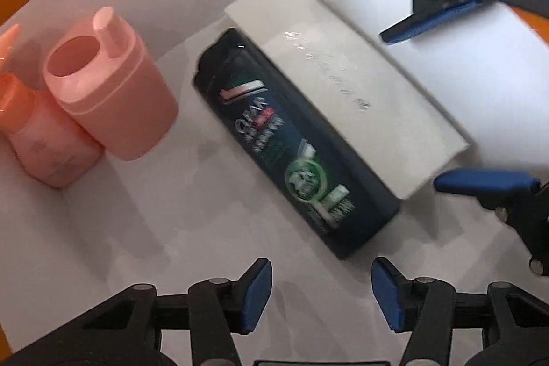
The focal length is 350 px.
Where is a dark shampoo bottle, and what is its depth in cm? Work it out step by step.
Pixel: (287, 138)
Edge pixels: (260, 168), (321, 114)
Size in pixels = √((321 - 260)² + (168 - 114)²) = 81 px
Physical size ≈ 4.2 cm
Distance from the camera = focal length × physical size / size in pixels = 350 × 4.2 / 81 = 18.1 cm
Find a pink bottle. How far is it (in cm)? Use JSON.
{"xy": [100, 72], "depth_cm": 13.3}
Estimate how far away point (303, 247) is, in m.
0.185
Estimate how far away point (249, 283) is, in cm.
10.9
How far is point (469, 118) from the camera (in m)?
0.167
